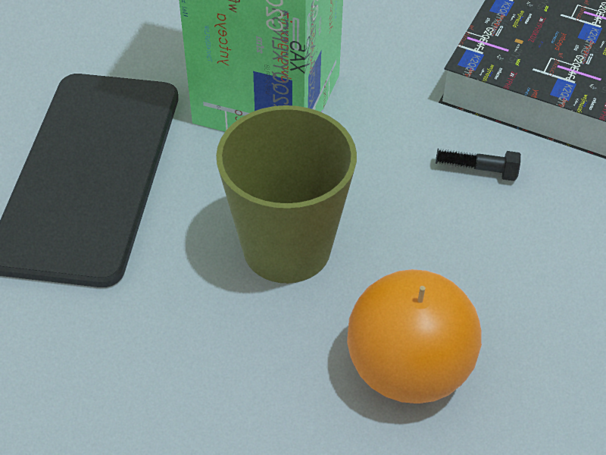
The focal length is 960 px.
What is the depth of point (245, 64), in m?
0.552
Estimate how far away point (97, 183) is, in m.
0.563
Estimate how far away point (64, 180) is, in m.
0.564
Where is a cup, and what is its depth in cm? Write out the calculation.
Position in the image: (286, 173)
Opposite edges: (253, 271), (300, 107)
Size in the image = √((300 - 253)² + (271 - 107)²) = 171 px
True size ≈ 9.3 cm
Depth = focal length × true size / size in the image = 960 × 9.3 / 171 = 52.2 cm
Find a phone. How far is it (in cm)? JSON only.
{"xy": [86, 180], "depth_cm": 56.4}
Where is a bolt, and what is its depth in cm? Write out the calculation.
Position in the image: (484, 162)
Opposite edges: (436, 155), (518, 167)
Size in the image = √((518 - 436)² + (167 - 155)²) = 83 px
True size ≈ 4.9 cm
Depth = focal length × true size / size in the image = 960 × 4.9 / 83 = 56.7 cm
